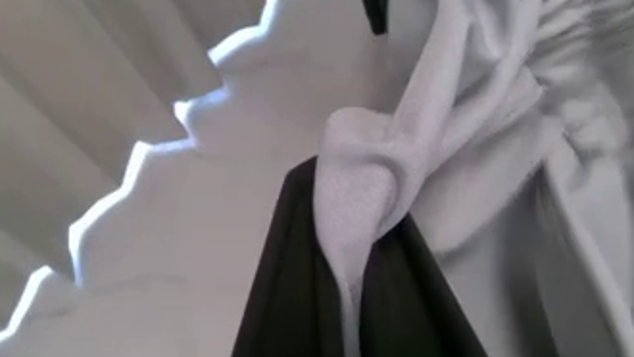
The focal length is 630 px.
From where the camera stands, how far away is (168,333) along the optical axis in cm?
127.5

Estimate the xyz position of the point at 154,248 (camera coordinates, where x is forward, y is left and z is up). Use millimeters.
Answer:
(1396, 368, -160)

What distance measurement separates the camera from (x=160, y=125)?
60.03 inches

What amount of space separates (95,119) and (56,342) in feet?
1.642

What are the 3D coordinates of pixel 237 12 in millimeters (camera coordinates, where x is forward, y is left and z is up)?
(1607, 205, 427)

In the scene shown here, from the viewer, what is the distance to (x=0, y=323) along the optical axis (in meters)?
1.357

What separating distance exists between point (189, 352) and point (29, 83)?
62.3 centimetres

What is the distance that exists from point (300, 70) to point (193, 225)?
48.0cm

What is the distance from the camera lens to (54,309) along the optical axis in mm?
1374

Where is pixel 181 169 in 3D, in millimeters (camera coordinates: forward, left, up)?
(1502, 328, 20)

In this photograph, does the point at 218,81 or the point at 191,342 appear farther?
the point at 218,81

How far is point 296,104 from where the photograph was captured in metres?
1.518

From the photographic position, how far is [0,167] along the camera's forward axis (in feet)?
4.039

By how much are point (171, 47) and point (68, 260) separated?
552mm

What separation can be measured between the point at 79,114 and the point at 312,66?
576 mm

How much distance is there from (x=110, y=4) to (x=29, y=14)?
180 millimetres

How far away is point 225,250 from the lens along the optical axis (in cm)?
134.9

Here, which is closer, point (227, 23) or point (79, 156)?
point (79, 156)

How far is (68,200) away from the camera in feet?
4.607

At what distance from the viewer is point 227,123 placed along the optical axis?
154.4 cm
